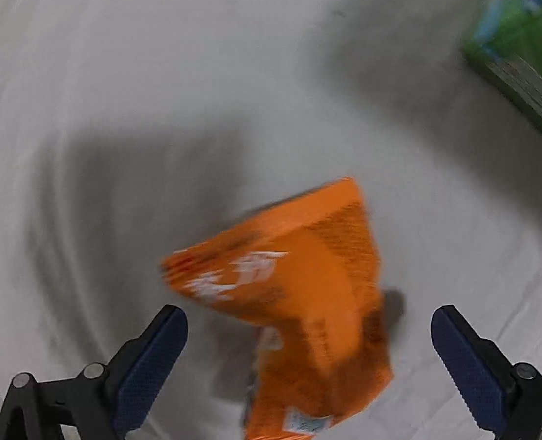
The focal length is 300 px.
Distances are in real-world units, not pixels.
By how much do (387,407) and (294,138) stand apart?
127 mm

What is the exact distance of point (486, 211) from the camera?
0.327 ft

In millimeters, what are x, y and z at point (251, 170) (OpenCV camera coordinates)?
(-7, -18, 105)

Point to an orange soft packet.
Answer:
(301,313)

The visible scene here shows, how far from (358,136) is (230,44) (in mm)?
60

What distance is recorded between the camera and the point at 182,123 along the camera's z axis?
104 millimetres

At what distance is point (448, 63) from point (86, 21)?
0.17 m

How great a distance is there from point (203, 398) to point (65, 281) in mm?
82

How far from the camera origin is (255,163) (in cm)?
10.5

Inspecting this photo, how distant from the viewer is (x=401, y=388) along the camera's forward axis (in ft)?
0.37

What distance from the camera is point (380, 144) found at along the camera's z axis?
100 millimetres

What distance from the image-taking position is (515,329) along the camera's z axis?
10.2 cm

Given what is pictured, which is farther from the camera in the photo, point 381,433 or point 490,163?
point 381,433

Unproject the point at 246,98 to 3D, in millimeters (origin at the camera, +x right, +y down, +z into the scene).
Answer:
(-10, -43, 102)

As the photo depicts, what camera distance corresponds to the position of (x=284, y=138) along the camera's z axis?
0.338 feet

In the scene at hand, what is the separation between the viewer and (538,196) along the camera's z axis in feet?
0.32
